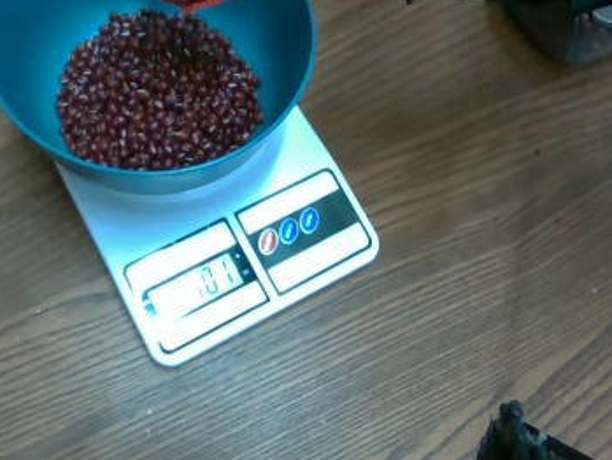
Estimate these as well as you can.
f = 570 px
the point at column 277, row 67 depth (from camera): 12.9 in
line length the point at column 532, row 402 to the point at column 449, row 18: 11.0 in
camera range to the point at column 449, row 18: 17.8 in
the point at column 437, row 432 distance from the point at column 277, row 67: 9.0 in
the point at column 223, row 411/the point at column 311, row 134 farther from lens: The point at column 311, row 134
the point at column 511, row 297–the point at column 311, row 134 distance: 6.3 in
the point at column 532, row 402 depth (from camera): 14.0 in
range to the point at column 511, row 297: 14.9 in
